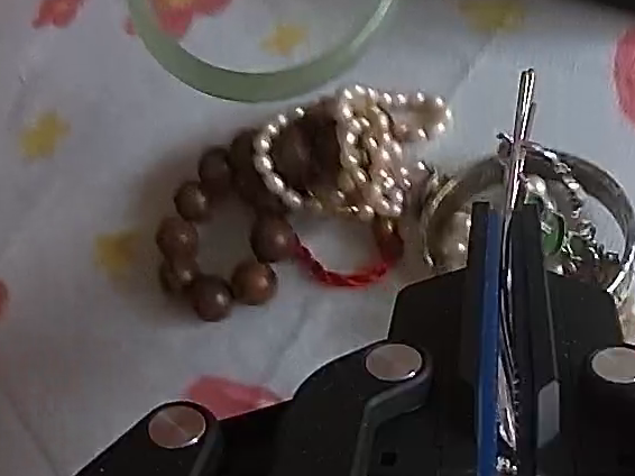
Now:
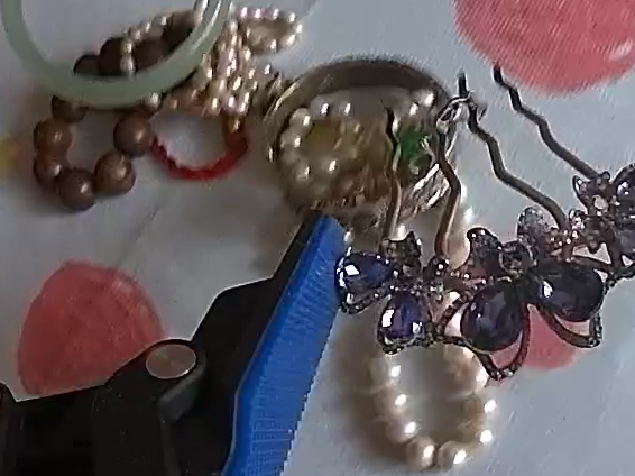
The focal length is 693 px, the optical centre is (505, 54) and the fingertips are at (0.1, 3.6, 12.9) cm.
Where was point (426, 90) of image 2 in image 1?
[595, 183]
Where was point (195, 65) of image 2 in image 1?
[342, 162]
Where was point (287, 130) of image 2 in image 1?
[448, 233]
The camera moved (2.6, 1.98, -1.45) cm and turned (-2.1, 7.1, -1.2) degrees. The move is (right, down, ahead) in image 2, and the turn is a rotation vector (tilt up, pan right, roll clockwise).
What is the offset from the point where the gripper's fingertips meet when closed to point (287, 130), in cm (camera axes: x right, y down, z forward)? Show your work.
Match in image 1: (448, 233)
Lens distortion: small
Without the rotation = (448, 233) rotated by (2.1, -7.1, 1.2) degrees = (358, 207)
Parallax in y = 207 - 130 = 77 px
Pixels from centre = 207 - 54 = 153 px
Depth = (focal length * move down - pixels from centre * move ahead) / parallax = (693 * 1.98 - 153 * (-1.45)) / 77 = (1372.14 - (-221.85)) / 77 = 1593.99 / 77 = 20.7 cm
Right of the camera: about -6.7 cm
Down from the camera: about 2.3 cm
From the fingertips = (right, down, depth) - fingertips = (-6.7, 2.3, 20.7) - (0.1, 3.6, 12.9) = (-6.8, -1.3, 7.8) cm
Would the fingertips close on that exact spot? no
